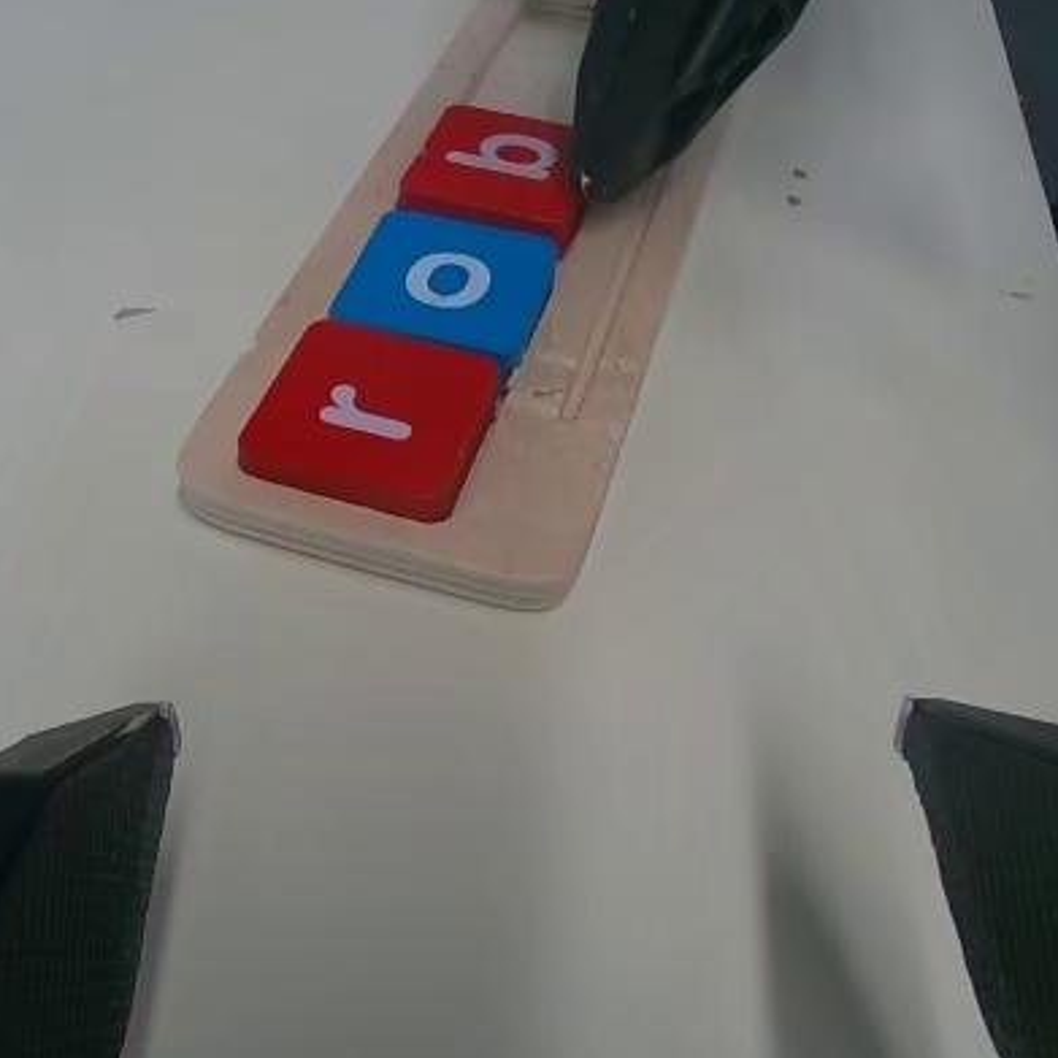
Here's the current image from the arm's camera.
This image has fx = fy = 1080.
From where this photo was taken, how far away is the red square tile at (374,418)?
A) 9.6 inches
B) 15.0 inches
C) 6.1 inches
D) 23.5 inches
C
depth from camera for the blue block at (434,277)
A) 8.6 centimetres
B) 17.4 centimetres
B
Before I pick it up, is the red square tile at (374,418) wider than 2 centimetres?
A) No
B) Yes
B
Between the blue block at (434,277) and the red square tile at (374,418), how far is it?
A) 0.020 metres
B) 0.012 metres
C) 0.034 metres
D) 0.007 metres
C
